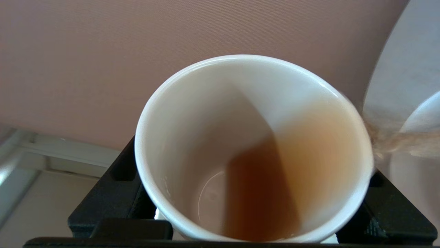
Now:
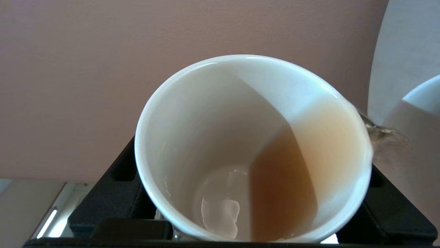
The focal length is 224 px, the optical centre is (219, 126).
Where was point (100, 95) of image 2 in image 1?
[75, 37]
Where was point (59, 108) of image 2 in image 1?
[18, 40]
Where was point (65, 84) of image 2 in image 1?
[31, 12]
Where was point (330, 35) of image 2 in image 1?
[335, 29]
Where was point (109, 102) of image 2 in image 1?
[84, 47]
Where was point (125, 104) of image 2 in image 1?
[103, 54]
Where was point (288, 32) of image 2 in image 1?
[296, 16]
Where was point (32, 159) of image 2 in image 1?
out of view
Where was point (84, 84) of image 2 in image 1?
[57, 19]
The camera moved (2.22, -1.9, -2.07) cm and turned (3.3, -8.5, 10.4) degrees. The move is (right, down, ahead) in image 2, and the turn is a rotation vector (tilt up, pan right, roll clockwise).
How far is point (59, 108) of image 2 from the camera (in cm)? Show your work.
Match in image 1: (18, 40)
Lens distortion: small
Without the rotation = (18, 40) rotated by (-3.3, 8.5, -10.4) degrees = (64, 93)
Disparity in y = 93 - 108 = -15 px
Pixels from centre = 93 - 126 = -33 px
Depth = (focal length * move down - pixels from centre * move ahead) / disparity = (224 * (-1.9) - (-33) * (-2.07)) / (-15) = (-425.6 - 68.31) / (-15) = -493.91 / (-15) = 32.9 cm
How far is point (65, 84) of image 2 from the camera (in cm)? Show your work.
Match in image 1: (31, 12)
Lens distortion: small
Without the rotation = (31, 12) rotated by (-3.3, 8.5, -10.4) degrees = (71, 67)
Disparity in y = 67 - 84 = -17 px
Pixels from centre = 67 - 126 = -59 px
Depth = (focal length * move down - pixels from centre * move ahead) / disparity = (224 * (-1.9) - (-59) * (-2.07)) / (-17) = (-425.6 - 122.13) / (-17) = -547.73 / (-17) = 32.2 cm
